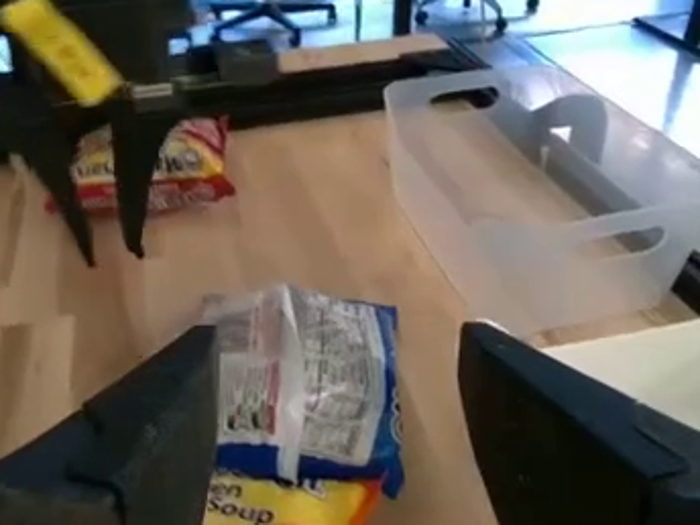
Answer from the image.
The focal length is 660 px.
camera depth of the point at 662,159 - 40.6 cm
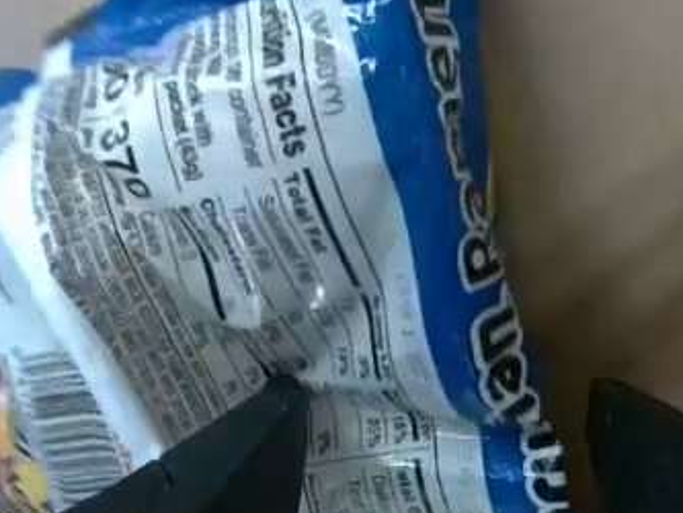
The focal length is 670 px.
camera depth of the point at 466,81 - 8.8 cm
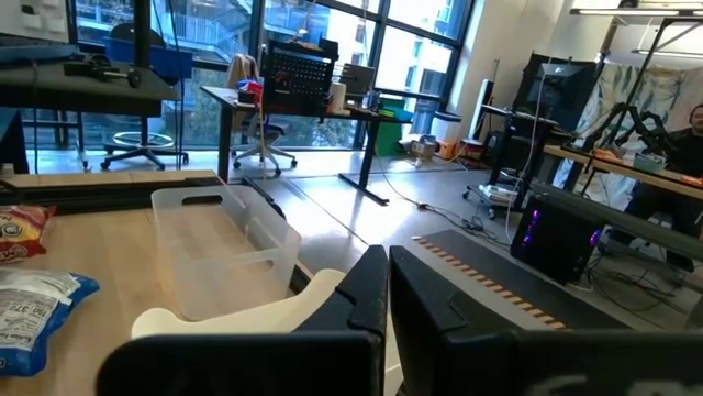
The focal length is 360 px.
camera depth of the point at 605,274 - 267.3 cm
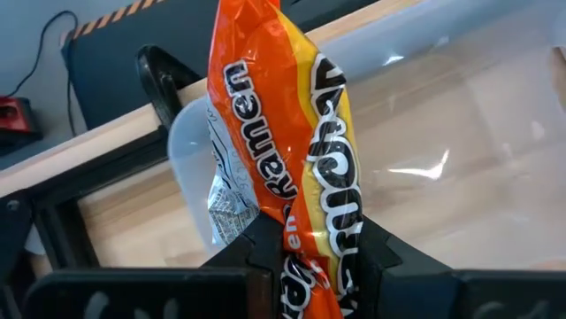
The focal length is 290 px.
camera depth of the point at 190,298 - 3.5 cm
